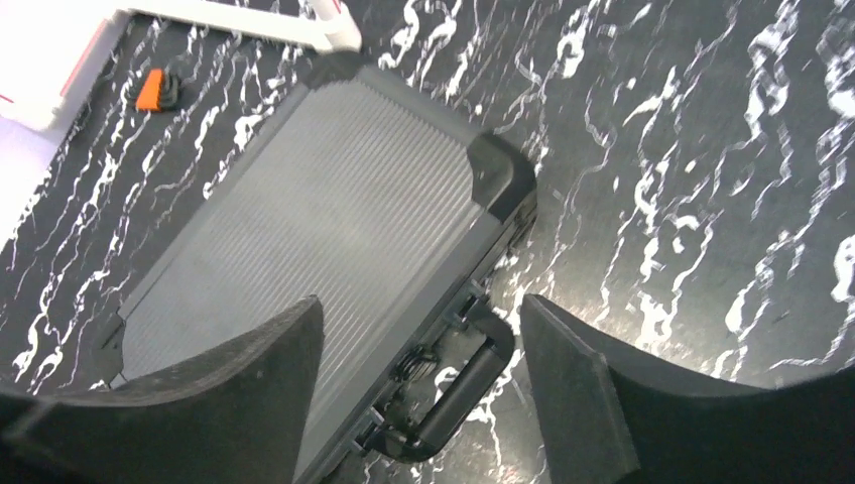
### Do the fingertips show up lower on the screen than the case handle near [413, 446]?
no

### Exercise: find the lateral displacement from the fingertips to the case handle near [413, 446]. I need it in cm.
left: 1 centimetre

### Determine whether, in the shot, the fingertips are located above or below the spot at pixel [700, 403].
above

